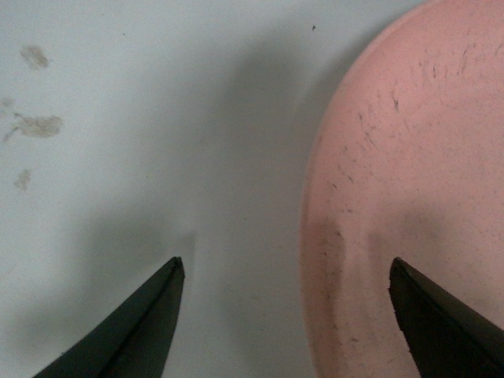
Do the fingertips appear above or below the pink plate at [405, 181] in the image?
Below.
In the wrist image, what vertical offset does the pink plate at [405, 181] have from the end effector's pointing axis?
Up by 0.4 in.
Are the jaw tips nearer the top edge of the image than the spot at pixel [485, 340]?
Yes.
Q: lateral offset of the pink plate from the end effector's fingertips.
Right by 2.1 in.
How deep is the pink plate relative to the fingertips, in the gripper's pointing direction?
1.3 in.
